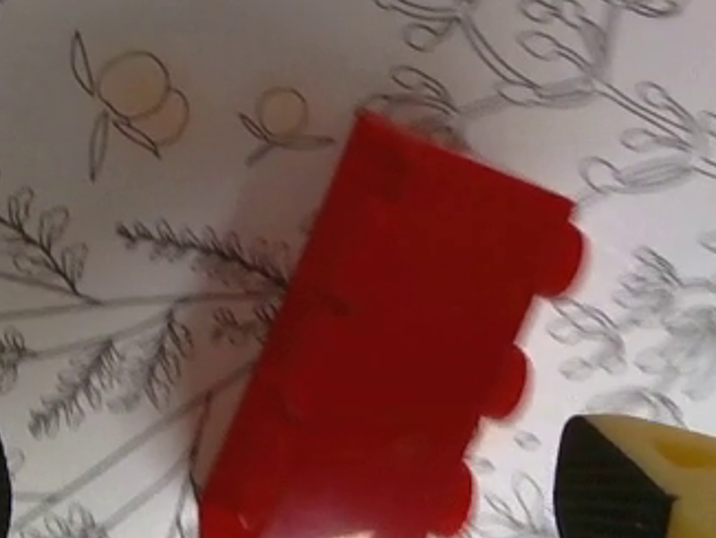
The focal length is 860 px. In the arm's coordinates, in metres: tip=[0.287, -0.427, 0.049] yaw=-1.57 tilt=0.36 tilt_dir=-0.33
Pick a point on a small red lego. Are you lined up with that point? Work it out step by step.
Small red lego: pixel (391, 384)
Where the gripper would land: (284, 456)
Gap right in the picture ~ 0.012 m
Gap up in the picture ~ 0.008 m
Picture right, in the arm's axes = (cos(yaw), sin(yaw)) = (cos(-1.57), sin(-1.57)) = (0.001, -1.000)
Picture up, in the arm's axes = (-sin(yaw), cos(yaw)) = (1.000, 0.001)
Move = gap right * picture right + gap up * picture up = 0.012 * (0.001, -1.000) + 0.008 * (1.000, 0.001) = (0.008, -0.012) m
Goal = tip + move = (0.287, -0.427) + (0.008, -0.012) = (0.295, -0.439) m
Length of the move = sqrt(0.008**2 + (-0.012)**2) = 0.014 m
Lined up (within 0.02 m)? 0.014 < 0.02, so yes
